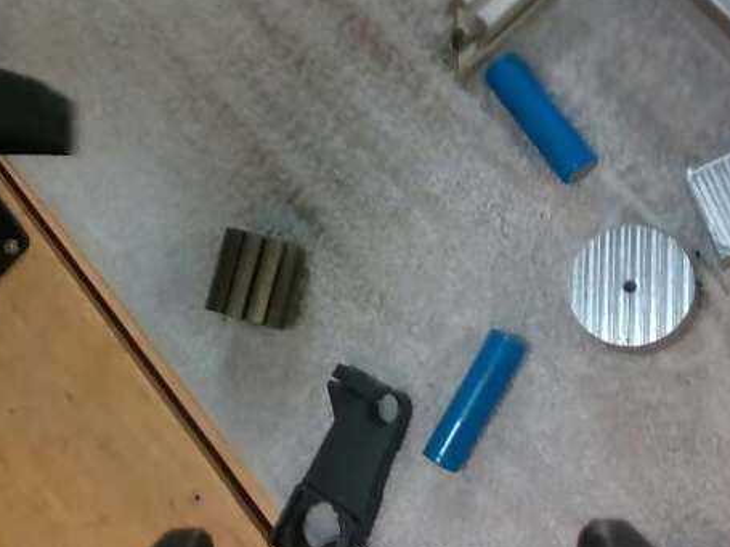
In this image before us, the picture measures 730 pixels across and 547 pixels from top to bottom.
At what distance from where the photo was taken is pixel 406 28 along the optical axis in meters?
0.484

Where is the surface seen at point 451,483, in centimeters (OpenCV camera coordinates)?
(3.9, 9.5, 43.8)

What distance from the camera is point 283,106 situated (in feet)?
1.646

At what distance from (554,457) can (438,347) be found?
7.2 cm

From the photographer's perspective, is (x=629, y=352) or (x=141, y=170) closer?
(x=629, y=352)

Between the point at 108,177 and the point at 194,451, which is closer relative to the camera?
the point at 194,451

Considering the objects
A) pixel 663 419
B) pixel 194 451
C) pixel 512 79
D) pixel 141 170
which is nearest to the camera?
pixel 663 419

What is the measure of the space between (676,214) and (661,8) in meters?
0.093

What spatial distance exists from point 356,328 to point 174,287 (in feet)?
0.345

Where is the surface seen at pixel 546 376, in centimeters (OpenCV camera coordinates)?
(8.0, 4.5, 43.1)

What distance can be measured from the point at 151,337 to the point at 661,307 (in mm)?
257

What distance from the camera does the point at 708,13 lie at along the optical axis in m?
0.385

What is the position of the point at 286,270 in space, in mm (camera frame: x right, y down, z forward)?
(-37, -2, 459)

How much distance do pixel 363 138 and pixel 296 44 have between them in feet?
0.215

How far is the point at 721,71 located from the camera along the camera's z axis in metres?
0.428

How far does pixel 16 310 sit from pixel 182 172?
124mm

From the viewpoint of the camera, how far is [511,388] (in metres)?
0.436

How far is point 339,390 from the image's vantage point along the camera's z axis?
45.1cm

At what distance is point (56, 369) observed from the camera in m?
0.525

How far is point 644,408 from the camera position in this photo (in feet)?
1.361

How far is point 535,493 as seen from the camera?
424 millimetres

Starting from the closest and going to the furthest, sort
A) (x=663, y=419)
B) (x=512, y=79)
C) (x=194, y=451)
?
1. (x=663, y=419)
2. (x=512, y=79)
3. (x=194, y=451)

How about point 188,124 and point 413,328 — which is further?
point 188,124
